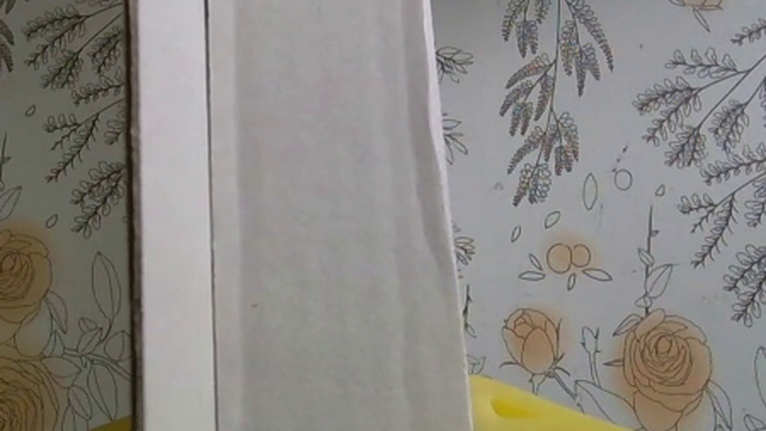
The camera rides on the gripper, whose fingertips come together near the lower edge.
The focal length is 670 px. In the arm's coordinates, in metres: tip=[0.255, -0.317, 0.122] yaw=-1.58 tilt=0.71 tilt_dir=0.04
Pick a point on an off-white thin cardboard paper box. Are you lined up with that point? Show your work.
Off-white thin cardboard paper box: pixel (342, 406)
Going straight down, the gripper lands at: (352, 412)
Gap right in the picture ≈ 0.001 m
Gap up in the picture ≈ 0.003 m
Picture right, in the arm's axes = (cos(yaw), sin(yaw)) = (cos(-1.58), sin(-1.58)) = (-0.009, -1.000)
Picture up, in the arm's axes = (-sin(yaw), cos(yaw)) = (1.000, -0.009)
Move = gap right × picture right + gap up × picture up = 0.001 × (-0.009, -1.000) + 0.003 × (1.000, -0.009) = (0.003, -0.001) m
Goal = tip + move = (0.255, -0.317) + (0.003, -0.001) = (0.258, -0.318) m
Length of the move = √(0.003² + (-0.001)²) = 0.003 m
Lined up (within 0.02 m)? 0.003 < 0.02, so yes
